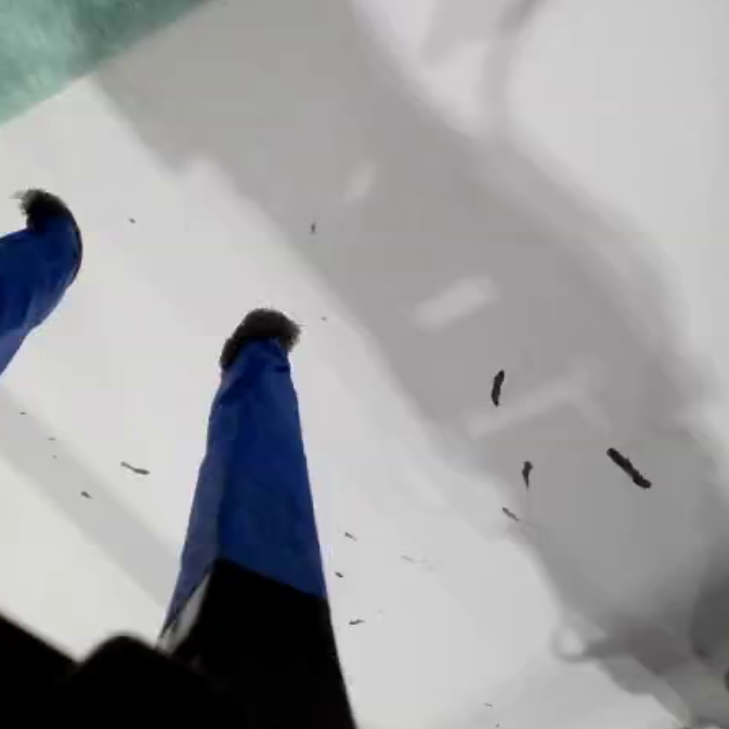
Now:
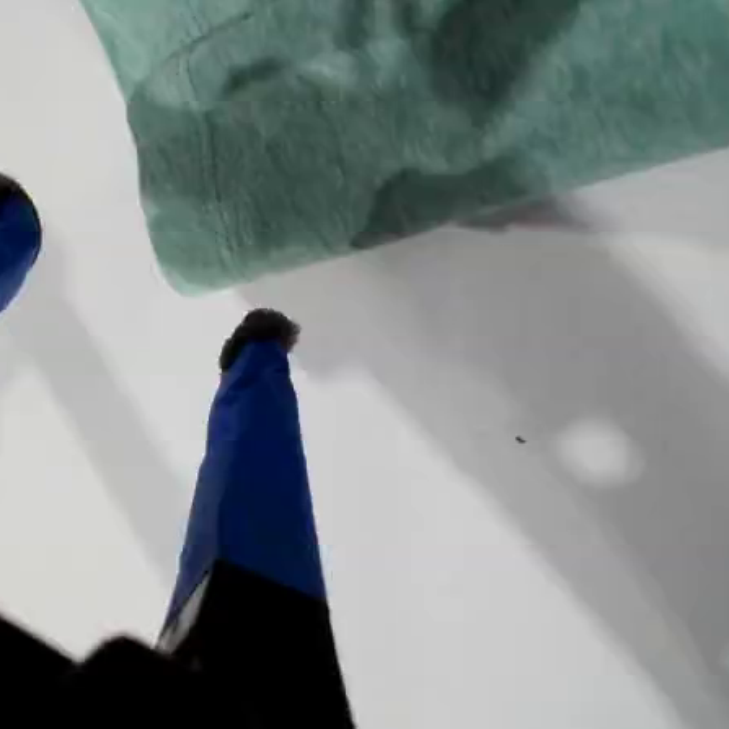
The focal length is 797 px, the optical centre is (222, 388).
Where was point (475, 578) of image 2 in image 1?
[135, 305]
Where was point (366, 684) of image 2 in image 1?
[98, 419]
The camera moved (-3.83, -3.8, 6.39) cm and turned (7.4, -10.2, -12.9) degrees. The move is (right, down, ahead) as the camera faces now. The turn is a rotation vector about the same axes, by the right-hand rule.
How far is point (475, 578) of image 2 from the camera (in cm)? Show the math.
Same point in image 1: (135, 305)
Lens distortion: small
With the camera's turn undone = (135, 305) rotated by (-7.4, 10.2, 12.9) degrees = (285, 406)
Shift in x = 285 − 475 = -190 px
Pixels from centre = 285 − 222 = 63 px
Depth = (focal length × move right − pixels from centre × move ahead) / shift = (797 × (-3.83) − 63 × 6.39) / (-190) = (-3052.51 − 402.57) / (-190) = -3455.08 / (-190) = 18.2 cm
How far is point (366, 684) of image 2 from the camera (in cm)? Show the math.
Same point in image 1: (98, 419)
Lens distortion: small
With the camera's turn undone = (98, 419) rotated by (-7.4, 10.2, 12.9) degrees = (224, 509)
Shift in y = 509 − 684 = -175 px
Pixels from centre = 509 − 388 = 121 px
Depth = (focal length × move down − pixels from centre × move ahead) / shift = (797 × (-3.8) − 121 × 6.39) / (-175) = (-3028.6 − 773.19) / (-175) = -3801.79 / (-175) = 21.7 cm
